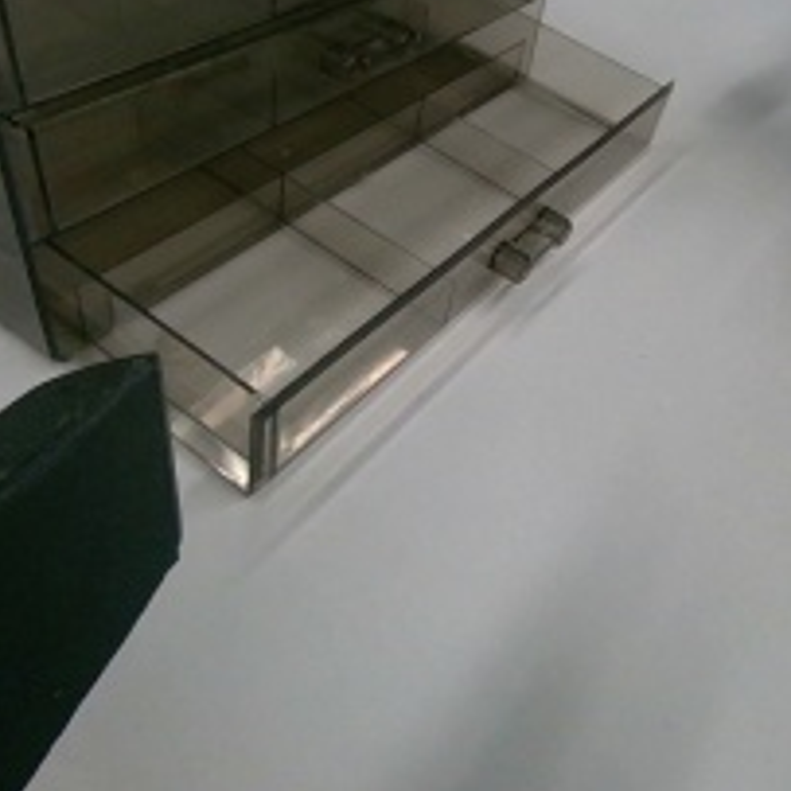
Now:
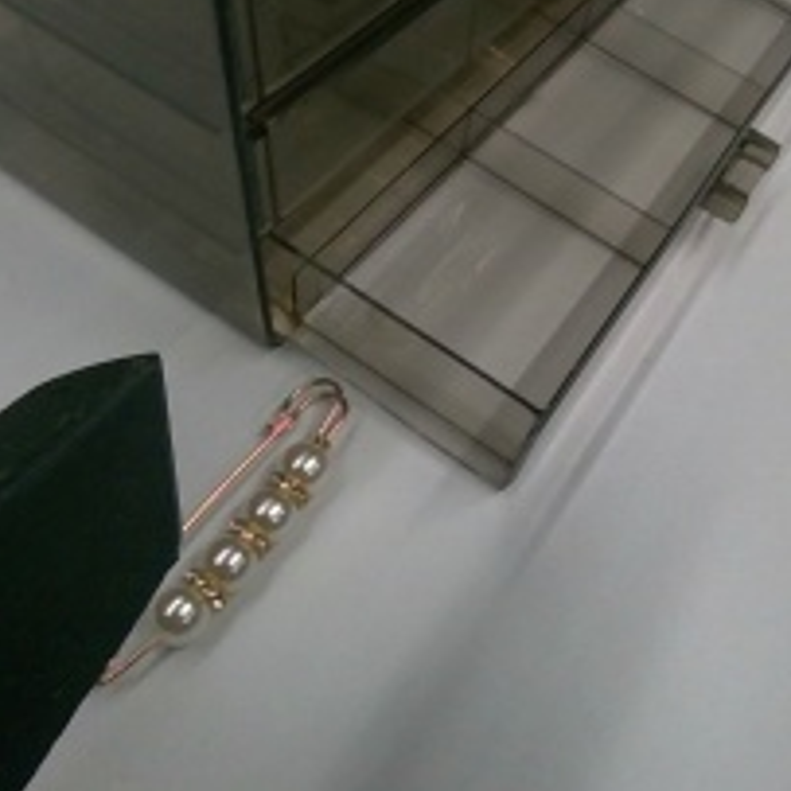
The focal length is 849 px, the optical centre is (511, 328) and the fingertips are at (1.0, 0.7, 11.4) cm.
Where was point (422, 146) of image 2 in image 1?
[227, 197]
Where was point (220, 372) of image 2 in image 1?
[3, 381]
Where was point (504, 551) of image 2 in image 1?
[242, 550]
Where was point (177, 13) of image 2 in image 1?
out of view
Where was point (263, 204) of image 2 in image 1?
[32, 206]
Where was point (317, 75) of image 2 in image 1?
[88, 97]
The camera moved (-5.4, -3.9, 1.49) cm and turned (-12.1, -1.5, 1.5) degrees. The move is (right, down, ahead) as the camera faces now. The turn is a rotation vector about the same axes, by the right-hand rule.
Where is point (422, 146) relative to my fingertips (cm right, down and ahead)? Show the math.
Match in image 1: (227, 197)
Lens distortion: small
With the camera's turn undone = (227, 197) rotated by (12.1, 1.5, -1.5) degrees = (230, 14)
Parallax in x = 230 - 422 = -192 px
Pixels from centre = 230 - 511 = -281 px
Depth = (focal length × move right - pixels from centre × move ahead) / parallax = (849 × (-5.4) - (-281) × 1.49) / (-192) = (-4584.6 - (-418.69)) / (-192) = -4165.91 / (-192) = 21.7 cm
Right of the camera = (x - centre x) × depth / focal length = (422 - 511) × 21.7 / 849 = -2.3 cm
Down from the camera = (y - centre y) × depth / focal length = (146 - 328) × 21.7 / 849 = -4.7 cm
From the fingertips = (right, down, depth) - fingertips = (-2.3, -4.7, 21.7) - (1.0, 0.7, 11.4) = (-3.3, -5.4, 10.3) cm
Between the fingers? no
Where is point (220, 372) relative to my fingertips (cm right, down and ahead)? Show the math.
Match in image 1: (3, 381)
Lens distortion: small
With the camera's turn undone = (3, 381) rotated by (12.1, 1.5, -1.5) degrees = (28, 214)
Parallax in x = 28 - 220 = -192 px
Pixels from centre = 28 - 511 = -483 px
Depth = (focal length × move right - pixels from centre × move ahead) / parallax = (849 × (-5.4) - (-483) × 1.49) / (-192) = (-4584.6 - (-719.67)) / (-192) = -3864.93 / (-192) = 20.1 cm
Right of the camera = (x - centre x) × depth / focal length = (220 - 511) × 20.1 / 849 = -6.9 cm
Down from the camera = (y - centre y) × depth / focal length = (372 - 328) × 20.1 / 849 = 1.0 cm
From the fingertips = (right, down, depth) - fingertips = (-6.9, 1.0, 20.1) - (1.0, 0.7, 11.4) = (-7.9, 0.3, 8.7) cm
Between the fingers? no
